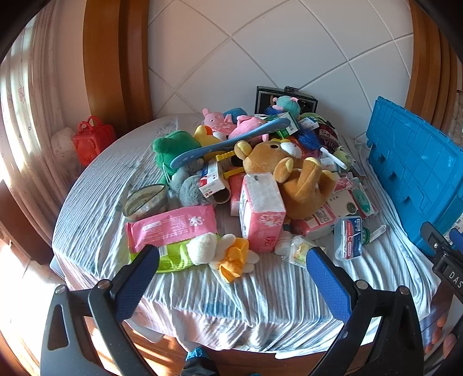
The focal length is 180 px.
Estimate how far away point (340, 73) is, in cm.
61.7
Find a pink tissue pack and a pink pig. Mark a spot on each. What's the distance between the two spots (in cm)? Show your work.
Pink tissue pack: at (184, 224), depth ≈ 28.9 cm
Pink pig: at (246, 124), depth ≈ 41.6 cm
Difference in the image plane ≈ 25.1 cm
Depth difference = 41.6 - 28.9 = 12.7 cm
Distance = √(difference in the image plane² + depth difference²) = √(25.1² + 12.7²) = 28.1 cm
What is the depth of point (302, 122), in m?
0.52
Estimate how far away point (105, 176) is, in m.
0.44
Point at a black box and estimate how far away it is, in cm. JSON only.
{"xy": [264, 95], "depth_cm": 67.4}
